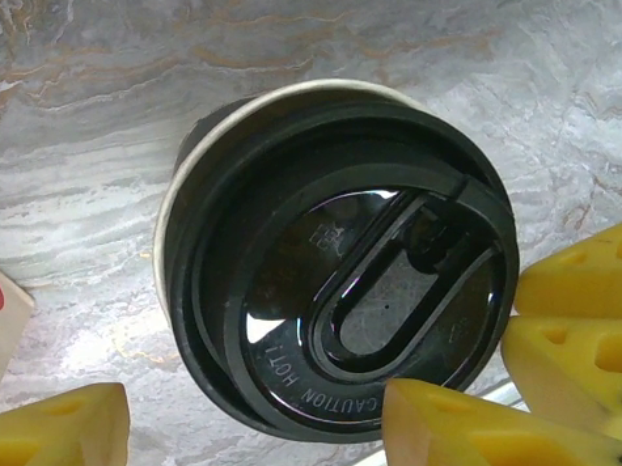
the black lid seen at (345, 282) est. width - 85mm
